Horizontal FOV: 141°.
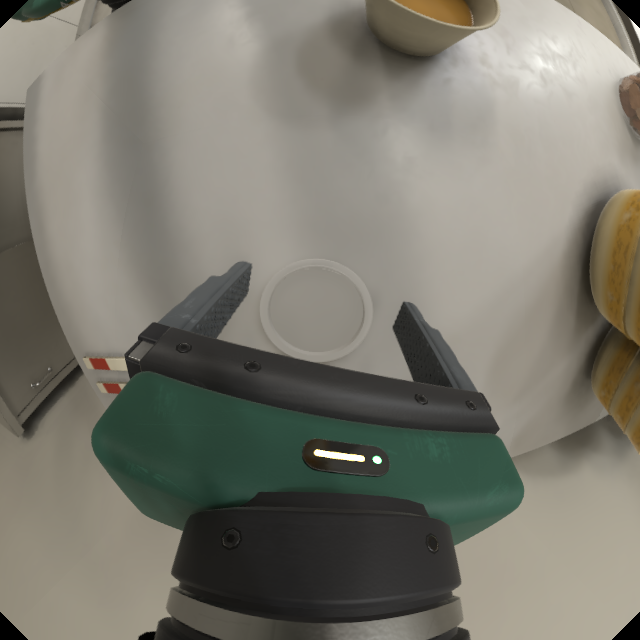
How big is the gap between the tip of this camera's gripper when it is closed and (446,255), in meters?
0.128

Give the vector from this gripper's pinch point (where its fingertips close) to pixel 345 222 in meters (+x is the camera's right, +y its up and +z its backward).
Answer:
(0.018, 0.067, -0.028)

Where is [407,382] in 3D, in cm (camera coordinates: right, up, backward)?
(2.8, -2.0, -7.9)

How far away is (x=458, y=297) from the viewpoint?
239 millimetres

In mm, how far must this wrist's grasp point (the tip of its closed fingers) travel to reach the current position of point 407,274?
94

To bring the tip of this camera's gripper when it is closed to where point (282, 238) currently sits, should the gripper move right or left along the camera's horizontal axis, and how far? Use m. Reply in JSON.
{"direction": "left", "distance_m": 0.037}

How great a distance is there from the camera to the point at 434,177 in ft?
0.620

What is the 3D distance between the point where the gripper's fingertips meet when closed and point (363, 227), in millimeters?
77

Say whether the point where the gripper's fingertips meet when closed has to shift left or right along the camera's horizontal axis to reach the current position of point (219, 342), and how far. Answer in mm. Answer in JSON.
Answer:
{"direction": "left", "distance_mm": 34}

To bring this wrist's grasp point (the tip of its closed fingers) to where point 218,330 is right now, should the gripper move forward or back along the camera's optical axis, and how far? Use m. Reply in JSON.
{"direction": "back", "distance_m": 0.056}

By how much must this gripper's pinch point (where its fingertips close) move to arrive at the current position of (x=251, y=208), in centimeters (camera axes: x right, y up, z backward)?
(-6.4, 8.1, -2.4)

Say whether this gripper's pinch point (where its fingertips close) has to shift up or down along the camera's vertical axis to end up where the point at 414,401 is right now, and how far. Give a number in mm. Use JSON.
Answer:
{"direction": "down", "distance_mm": 41}

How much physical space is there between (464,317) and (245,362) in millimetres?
251

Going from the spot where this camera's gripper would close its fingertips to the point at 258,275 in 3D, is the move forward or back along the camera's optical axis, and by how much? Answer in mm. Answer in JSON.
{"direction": "forward", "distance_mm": 52}

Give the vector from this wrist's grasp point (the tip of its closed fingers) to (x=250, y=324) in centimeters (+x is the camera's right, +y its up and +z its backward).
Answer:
(-7.5, -2.1, -7.6)

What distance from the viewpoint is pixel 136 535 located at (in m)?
0.318

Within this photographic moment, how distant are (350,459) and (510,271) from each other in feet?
0.899

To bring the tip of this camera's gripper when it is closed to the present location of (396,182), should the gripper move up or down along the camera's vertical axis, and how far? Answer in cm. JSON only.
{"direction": "up", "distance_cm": 10.0}

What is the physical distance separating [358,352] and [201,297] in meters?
0.191

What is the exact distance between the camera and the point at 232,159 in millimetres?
188
